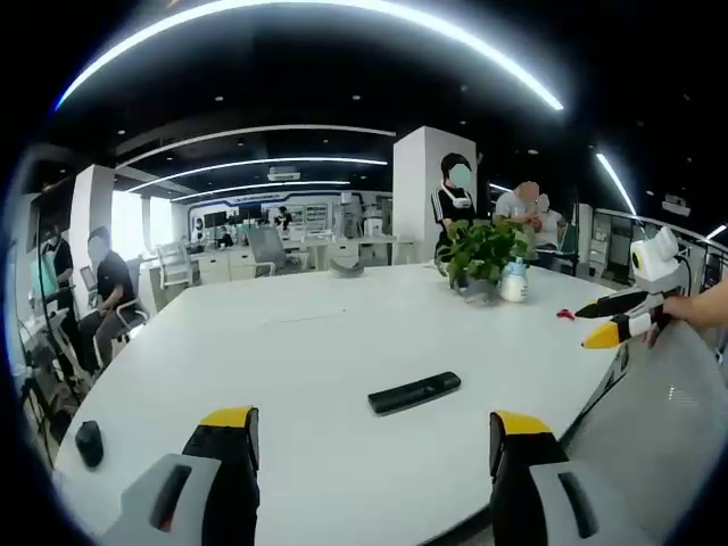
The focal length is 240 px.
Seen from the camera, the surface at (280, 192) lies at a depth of 527cm.
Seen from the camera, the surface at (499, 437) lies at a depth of 8cm.
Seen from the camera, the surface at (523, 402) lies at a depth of 30cm.
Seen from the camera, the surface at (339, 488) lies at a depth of 19cm.
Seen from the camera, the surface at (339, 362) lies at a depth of 44cm.
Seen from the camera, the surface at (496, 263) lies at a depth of 76cm.
